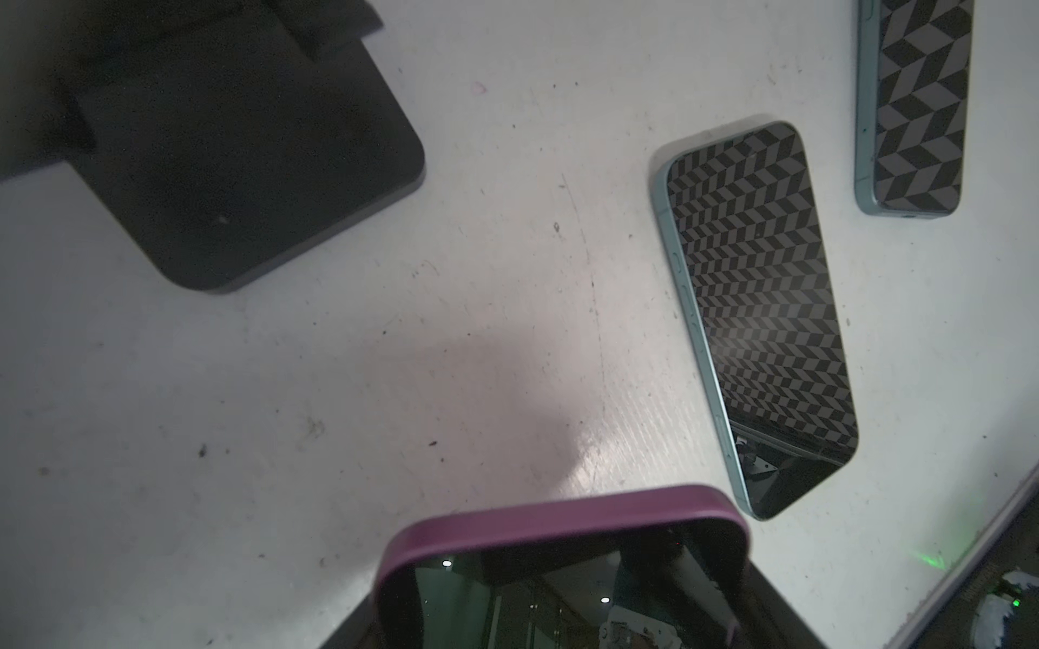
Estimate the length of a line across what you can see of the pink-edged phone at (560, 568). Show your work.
Real size ≈ 6.5 cm
Endpoints: (377, 571), (753, 566)
Size in the image = √((753 - 377)² + (571 - 566)²) = 376 px
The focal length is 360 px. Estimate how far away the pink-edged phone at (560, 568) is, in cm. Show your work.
Depth = focal length × real size / size in the image = 360 × 6.5 / 376 = 6.2 cm
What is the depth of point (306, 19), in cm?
7.4
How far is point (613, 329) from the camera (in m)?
0.135
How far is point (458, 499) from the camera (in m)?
0.119
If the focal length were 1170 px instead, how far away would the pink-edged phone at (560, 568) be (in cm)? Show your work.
Depth = focal length × real size / size in the image = 1170 × 6.5 / 376 = 20.2 cm
